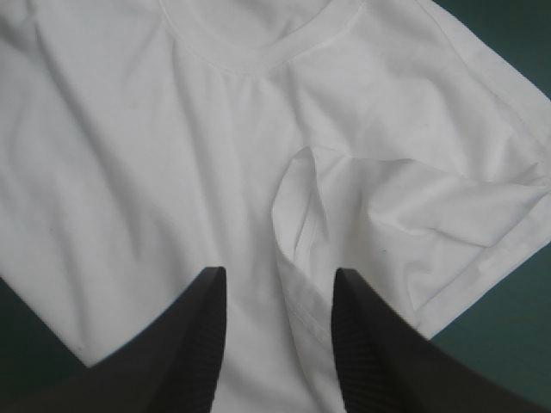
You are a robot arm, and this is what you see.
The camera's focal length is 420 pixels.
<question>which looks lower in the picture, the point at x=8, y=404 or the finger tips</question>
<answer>the point at x=8, y=404</answer>
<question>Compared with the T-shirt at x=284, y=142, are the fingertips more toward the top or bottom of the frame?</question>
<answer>bottom</answer>
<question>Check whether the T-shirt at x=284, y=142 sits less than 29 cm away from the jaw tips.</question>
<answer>yes</answer>
